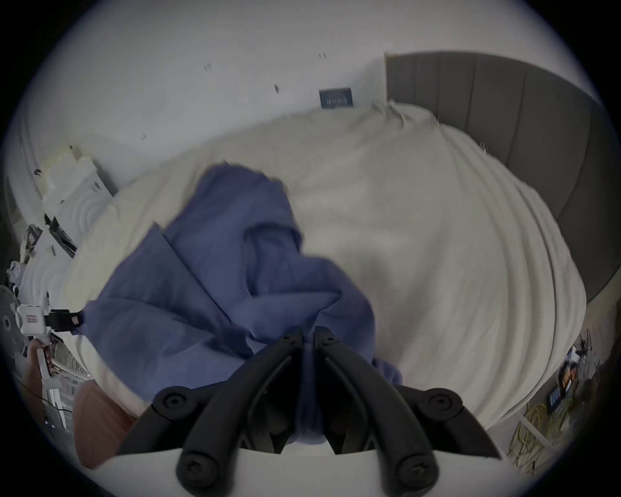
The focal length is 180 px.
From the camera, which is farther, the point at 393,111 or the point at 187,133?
the point at 187,133

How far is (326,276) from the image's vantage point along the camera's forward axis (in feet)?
0.573

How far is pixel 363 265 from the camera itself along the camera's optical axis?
19.4cm

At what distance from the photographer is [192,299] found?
191 millimetres

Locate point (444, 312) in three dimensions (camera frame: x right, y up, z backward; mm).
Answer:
(129, -61, -139)

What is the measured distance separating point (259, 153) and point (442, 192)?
43.3 centimetres

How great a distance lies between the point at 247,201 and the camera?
25.8 cm

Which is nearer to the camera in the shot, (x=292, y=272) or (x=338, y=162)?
(x=292, y=272)

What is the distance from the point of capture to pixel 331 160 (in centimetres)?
33.6

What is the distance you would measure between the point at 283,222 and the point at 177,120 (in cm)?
120.5

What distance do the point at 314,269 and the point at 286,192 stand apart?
0.166 metres

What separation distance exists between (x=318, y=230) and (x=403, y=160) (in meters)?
0.233

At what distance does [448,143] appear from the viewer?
30.7 cm

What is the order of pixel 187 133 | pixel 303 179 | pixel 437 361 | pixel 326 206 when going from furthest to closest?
pixel 187 133
pixel 303 179
pixel 326 206
pixel 437 361

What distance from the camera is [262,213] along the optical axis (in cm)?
24.0

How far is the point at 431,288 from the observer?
158 millimetres

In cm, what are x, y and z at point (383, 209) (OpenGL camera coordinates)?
(10.0, 5.4, -23.8)

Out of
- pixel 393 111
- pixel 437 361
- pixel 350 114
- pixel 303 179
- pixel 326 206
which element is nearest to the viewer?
pixel 437 361

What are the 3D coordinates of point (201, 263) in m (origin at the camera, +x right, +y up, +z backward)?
(-0.150, -0.021, -0.223)

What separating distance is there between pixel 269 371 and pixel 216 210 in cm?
27.0

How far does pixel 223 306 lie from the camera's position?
18.2cm

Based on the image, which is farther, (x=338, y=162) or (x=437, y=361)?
(x=338, y=162)

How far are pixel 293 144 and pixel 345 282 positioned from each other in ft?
1.350
